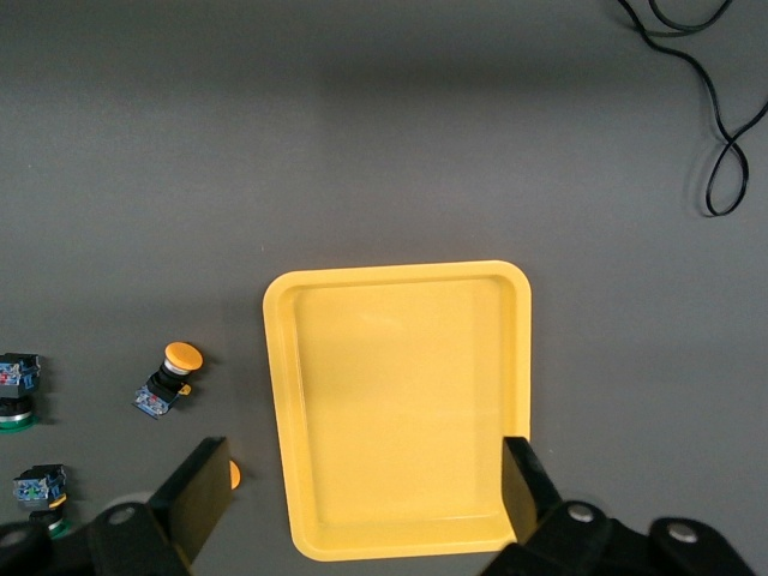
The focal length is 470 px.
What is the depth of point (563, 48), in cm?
43.5
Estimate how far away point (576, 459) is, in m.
0.53
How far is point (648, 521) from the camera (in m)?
0.54
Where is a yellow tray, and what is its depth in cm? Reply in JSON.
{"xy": [396, 409], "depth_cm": 50.9}
